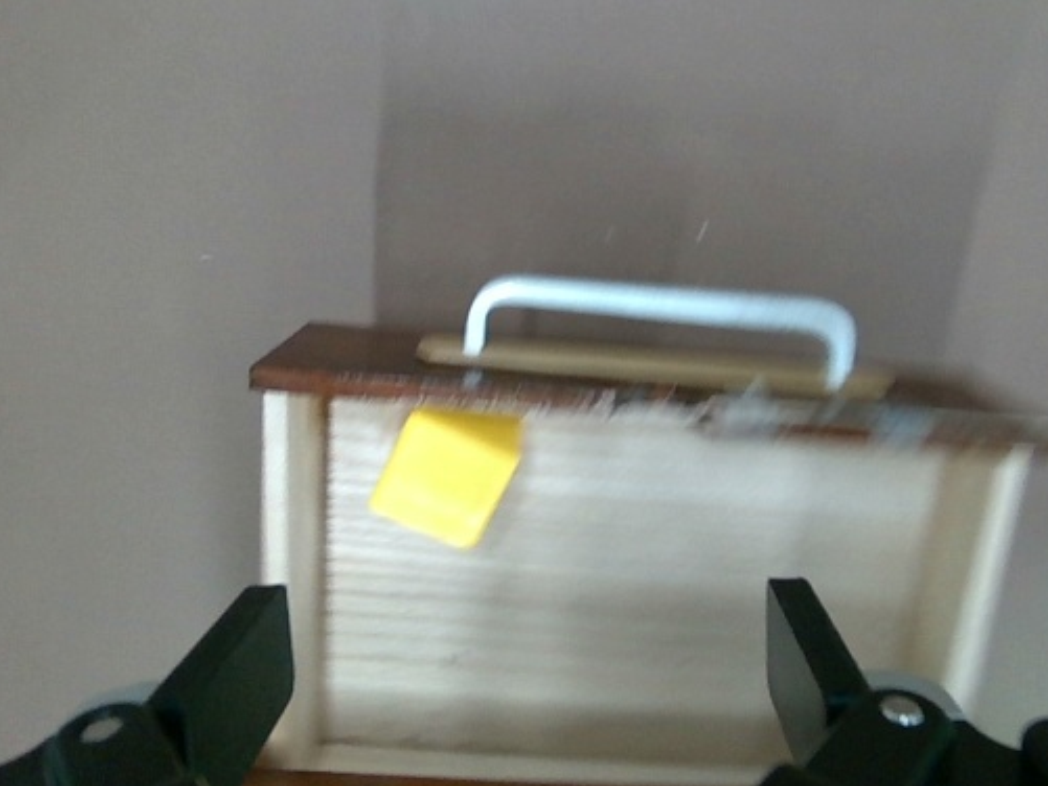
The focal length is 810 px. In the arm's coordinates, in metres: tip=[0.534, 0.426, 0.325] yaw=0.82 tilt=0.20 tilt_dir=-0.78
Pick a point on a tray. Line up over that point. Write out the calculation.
Tray: pixel (643, 613)
Where the gripper would land: (561, 232)
Error right in the picture ≈ 0.042 m
Error up in the picture ≈ -0.181 m
Picture right, in the arm's axes = (cos(yaw), sin(yaw)) = (cos(0.82), sin(0.82)) = (0.682, 0.731)
Picture up, in the arm's axes = (-sin(yaw), cos(yaw)) = (-0.731, 0.682)
Move = error right * picture right + error up * picture up = 0.042 * (0.682, 0.731) + (-0.181) * (-0.731, 0.682) = (0.161, -0.093) m
New position = tip + move = (0.534, 0.426) + (0.161, -0.093) = (0.695, 0.333) m
Distance to move = sqrt(0.161^2 + (-0.093)^2) = 0.186 m
Lined up before the move (within 0.02 m)? 0.186 >= 0.02, so no
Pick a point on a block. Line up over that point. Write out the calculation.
Block: pixel (448, 473)
Where the gripper would land: (561, 232)
Error right in the picture ≈ -0.045 m
Error up in the picture ≈ -0.066 m
Picture right, in the arm's axes = (cos(yaw), sin(yaw)) = (cos(0.82), sin(0.82)) = (0.682, 0.731)
Picture up, in the arm's axes = (-sin(yaw), cos(yaw)) = (-0.731, 0.682)
Move = error right * picture right + error up * picture up = -0.045 * (0.682, 0.731) + (-0.066) * (-0.731, 0.682) = (0.018, -0.078) m
New position = tip + move = (0.534, 0.426) + (0.018, -0.078) = (0.552, 0.348) m
Distance to move = sqrt(0.018^2 + (-0.078)^2) = 0.080 m
Lined up before the move (within 0.02 m)? 0.080 >= 0.02, so no
